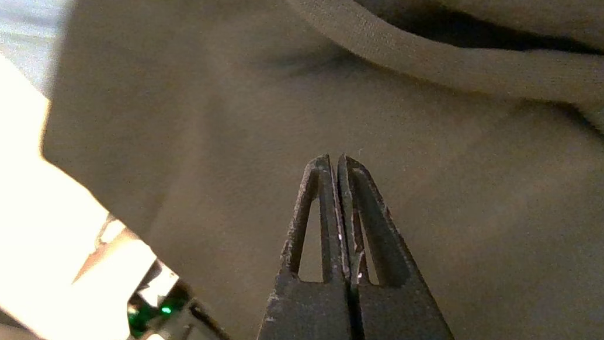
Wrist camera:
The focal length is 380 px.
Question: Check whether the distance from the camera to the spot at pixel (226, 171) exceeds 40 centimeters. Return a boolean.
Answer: false

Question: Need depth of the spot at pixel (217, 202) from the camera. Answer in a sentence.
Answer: The spot at pixel (217, 202) sits 19.8 centimeters from the camera.

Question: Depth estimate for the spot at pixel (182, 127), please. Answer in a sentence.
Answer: The distance between the camera and the spot at pixel (182, 127) comes out to 20.3 centimeters.

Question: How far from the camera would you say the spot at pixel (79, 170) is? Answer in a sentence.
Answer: The spot at pixel (79, 170) appears at a camera distance of 21.7 centimeters.

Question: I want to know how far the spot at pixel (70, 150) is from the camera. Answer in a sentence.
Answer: Seen from the camera, the spot at pixel (70, 150) lies at a depth of 21.3 centimeters.

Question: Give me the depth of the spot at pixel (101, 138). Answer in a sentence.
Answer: The camera depth at the spot at pixel (101, 138) is 21.1 centimeters.

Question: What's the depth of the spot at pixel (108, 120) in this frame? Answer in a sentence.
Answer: The distance between the lens and the spot at pixel (108, 120) is 20.9 centimeters.

